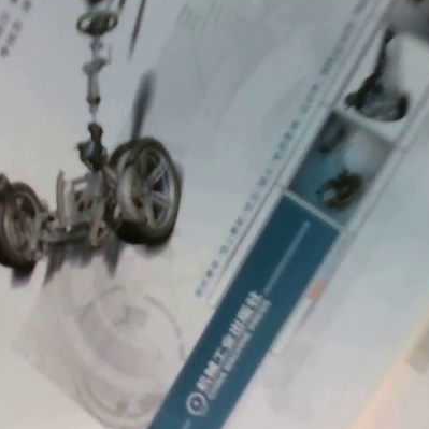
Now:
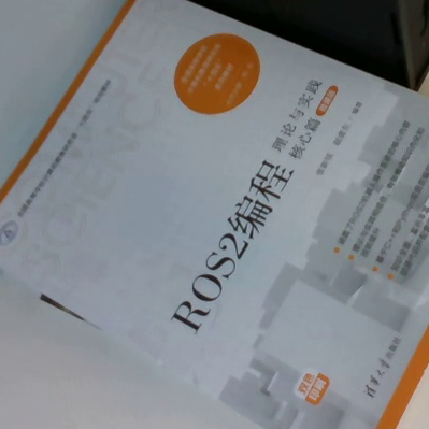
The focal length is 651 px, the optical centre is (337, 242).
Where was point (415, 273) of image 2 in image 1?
out of view
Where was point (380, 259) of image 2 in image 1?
out of view
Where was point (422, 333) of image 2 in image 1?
out of view
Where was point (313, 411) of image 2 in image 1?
out of view
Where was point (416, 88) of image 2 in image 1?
out of view
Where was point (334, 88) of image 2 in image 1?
out of view
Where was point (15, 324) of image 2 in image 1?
out of view
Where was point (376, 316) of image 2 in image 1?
out of view
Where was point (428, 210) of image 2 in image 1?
out of view
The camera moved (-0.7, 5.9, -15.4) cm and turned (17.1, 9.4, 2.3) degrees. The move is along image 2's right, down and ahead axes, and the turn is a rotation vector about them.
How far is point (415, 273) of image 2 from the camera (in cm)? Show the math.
Same point in image 1: out of view, so can't triangulate
Depth by eye ≈ 31.9 cm
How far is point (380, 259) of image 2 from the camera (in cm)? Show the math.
Same point in image 1: out of view, so can't triangulate
Depth by eye ≈ 32.4 cm
